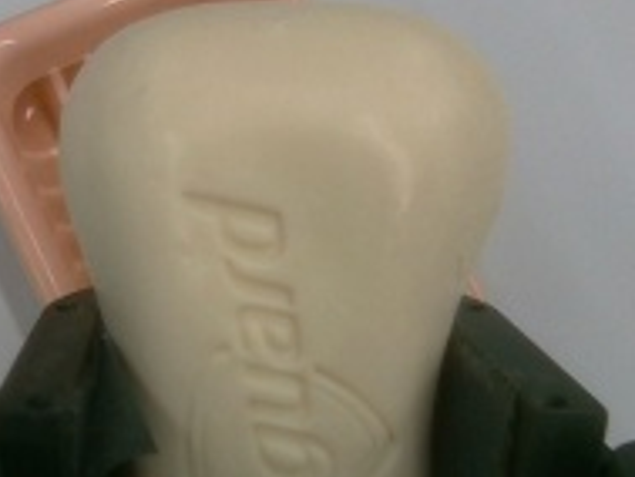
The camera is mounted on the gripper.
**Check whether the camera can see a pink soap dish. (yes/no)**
Yes.

